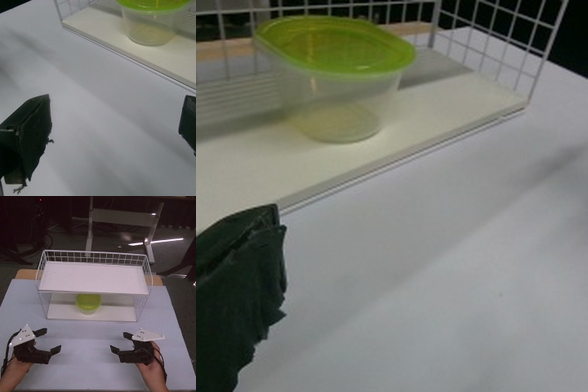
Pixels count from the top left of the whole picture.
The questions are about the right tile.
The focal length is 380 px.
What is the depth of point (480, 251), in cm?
24.5
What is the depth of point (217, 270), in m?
0.065
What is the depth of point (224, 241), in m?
0.070
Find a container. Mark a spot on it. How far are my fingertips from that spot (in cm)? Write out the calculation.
Where the fingertips would meet: at (459, 234), depth ≈ 11.4 cm
Container: at (336, 73), depth ≈ 22.8 cm
Forward = object depth − fingertip depth = 22.8 − 11.4 = 11.4 cm
Right of the fingertips ≈ -6.5 cm
Down from the fingertips ≈ -8.9 cm
Total distance = √(forward² + right² + down²) = √(11.4² + (-6.5)² + (-8.9)²) = 15.9 cm
